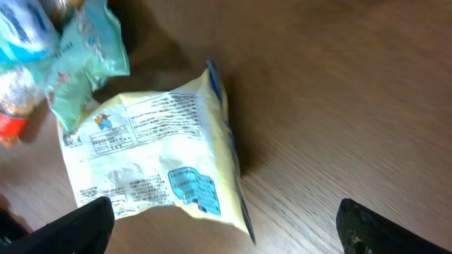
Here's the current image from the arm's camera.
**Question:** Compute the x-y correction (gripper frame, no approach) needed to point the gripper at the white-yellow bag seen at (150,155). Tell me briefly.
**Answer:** It's 0.062m to the left and 0.031m down.

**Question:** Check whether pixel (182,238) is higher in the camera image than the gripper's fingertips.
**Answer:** No.

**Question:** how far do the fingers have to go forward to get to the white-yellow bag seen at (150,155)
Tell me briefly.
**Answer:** About 0.092m.

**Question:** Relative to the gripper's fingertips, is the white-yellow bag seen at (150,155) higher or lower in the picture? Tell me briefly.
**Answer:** The white-yellow bag seen at (150,155) is higher in the picture.

